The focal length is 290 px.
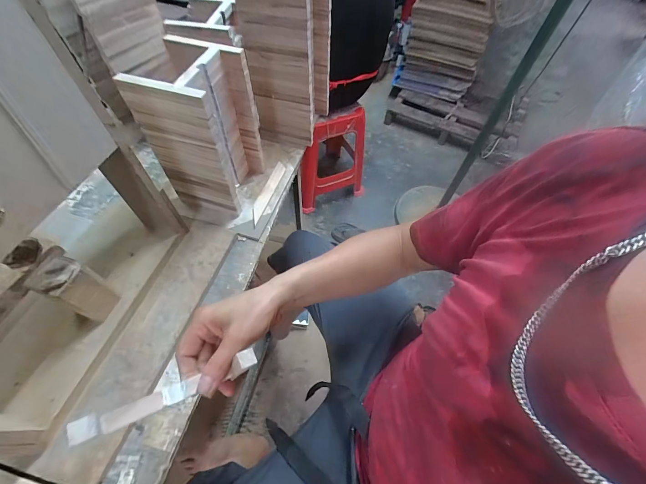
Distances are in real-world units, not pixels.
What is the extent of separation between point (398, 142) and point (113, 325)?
164.9 cm

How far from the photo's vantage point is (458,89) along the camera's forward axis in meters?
1.658

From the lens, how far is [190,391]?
0.316 m

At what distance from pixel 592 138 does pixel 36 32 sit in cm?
51.3

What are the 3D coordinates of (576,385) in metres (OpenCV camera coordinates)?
(0.125, 0.071, 0.143)

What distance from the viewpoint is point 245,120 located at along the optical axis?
61.4 cm

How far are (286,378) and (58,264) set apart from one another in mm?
854

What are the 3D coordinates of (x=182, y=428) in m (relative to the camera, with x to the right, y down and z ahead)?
(-0.219, 0.291, 0.452)

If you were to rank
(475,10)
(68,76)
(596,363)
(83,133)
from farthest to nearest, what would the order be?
(475,10) > (83,133) > (68,76) > (596,363)

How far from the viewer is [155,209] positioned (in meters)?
0.543

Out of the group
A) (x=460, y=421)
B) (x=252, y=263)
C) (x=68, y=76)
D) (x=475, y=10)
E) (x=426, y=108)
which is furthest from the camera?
(x=426, y=108)

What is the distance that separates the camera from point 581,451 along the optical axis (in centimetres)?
13.6

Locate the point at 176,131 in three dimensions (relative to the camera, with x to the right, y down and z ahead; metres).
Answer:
(-0.251, -0.191, 0.498)

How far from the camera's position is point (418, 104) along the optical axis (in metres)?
1.718

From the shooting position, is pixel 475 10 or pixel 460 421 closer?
pixel 460 421

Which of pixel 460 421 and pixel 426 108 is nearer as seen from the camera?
pixel 460 421

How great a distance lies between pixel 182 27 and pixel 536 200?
767mm

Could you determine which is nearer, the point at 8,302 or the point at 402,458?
the point at 402,458

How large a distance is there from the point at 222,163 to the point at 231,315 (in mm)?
317

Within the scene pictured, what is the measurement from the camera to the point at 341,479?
0.417 meters

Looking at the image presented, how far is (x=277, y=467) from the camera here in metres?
0.459

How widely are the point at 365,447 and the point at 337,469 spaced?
0.202 feet

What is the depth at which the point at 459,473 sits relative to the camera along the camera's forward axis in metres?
0.208
